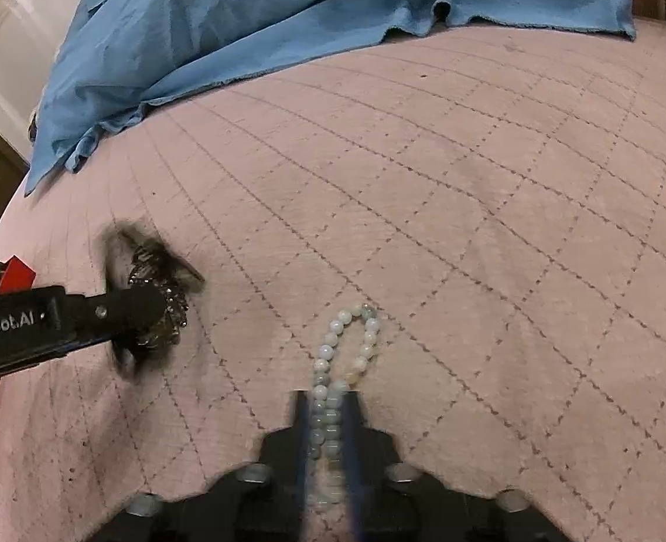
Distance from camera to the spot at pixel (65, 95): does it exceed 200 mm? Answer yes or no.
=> yes
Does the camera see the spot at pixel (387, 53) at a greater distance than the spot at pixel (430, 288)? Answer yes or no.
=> yes
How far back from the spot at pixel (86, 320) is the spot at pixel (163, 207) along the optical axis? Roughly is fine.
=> 142 mm
